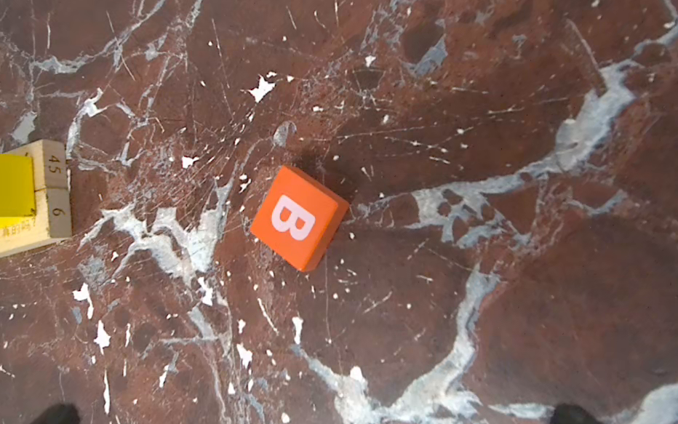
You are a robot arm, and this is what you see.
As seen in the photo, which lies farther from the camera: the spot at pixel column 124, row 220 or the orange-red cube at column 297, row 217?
spot at pixel column 124, row 220

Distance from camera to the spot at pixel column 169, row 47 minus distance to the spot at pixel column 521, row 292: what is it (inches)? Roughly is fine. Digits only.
2

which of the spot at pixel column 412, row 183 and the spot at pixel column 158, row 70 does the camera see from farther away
spot at pixel column 158, row 70

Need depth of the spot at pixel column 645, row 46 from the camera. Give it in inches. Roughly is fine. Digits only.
7

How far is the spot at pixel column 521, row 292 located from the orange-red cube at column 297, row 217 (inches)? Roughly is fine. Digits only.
3

